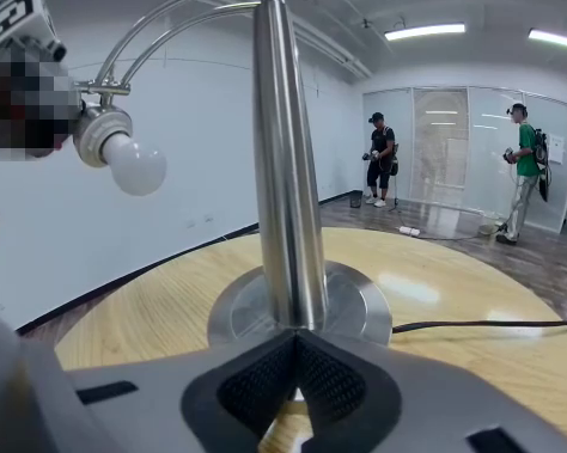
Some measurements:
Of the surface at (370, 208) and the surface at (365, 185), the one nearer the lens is the surface at (370, 208).
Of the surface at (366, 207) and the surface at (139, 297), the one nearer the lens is the surface at (139, 297).
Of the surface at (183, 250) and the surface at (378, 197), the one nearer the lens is the surface at (183, 250).
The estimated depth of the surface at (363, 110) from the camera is 12.6 feet.
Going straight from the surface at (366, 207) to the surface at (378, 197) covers 1.4 feet.
